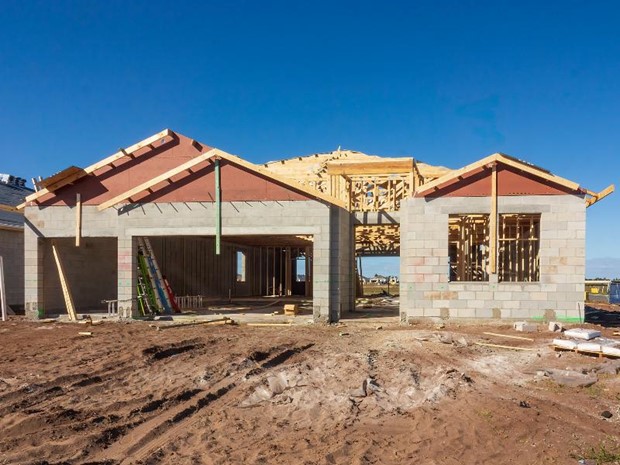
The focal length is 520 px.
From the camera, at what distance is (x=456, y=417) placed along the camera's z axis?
22.2 feet

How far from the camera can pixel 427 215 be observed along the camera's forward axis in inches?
648

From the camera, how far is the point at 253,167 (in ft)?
56.9

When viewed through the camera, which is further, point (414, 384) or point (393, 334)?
point (393, 334)

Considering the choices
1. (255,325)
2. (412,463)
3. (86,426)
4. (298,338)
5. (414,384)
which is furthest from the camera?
(255,325)

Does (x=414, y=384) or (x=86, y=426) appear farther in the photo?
(x=414, y=384)

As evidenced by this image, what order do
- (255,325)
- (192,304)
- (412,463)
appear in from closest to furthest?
(412,463), (255,325), (192,304)

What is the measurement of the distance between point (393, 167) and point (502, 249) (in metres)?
5.22

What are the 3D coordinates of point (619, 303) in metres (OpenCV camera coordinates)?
(19.78, 4.54, 33.16)

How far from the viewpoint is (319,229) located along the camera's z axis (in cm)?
1700

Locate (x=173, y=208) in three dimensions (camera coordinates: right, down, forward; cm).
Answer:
(-471, -83, 1789)

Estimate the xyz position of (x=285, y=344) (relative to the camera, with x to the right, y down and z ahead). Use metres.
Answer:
(-0.59, 2.71, 12.57)

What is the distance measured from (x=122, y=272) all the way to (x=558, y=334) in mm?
13886

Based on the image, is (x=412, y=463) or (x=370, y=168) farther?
(x=370, y=168)

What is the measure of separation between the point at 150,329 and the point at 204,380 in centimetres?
764

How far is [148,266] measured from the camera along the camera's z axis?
64.3 feet

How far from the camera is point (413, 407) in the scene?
7.34 meters

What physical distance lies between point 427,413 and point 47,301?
1682 cm

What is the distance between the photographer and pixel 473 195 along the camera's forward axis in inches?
648

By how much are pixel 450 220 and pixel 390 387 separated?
12552 mm

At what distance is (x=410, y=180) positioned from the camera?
1886cm

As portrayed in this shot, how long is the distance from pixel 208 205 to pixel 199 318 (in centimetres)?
389

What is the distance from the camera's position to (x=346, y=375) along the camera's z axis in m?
9.12
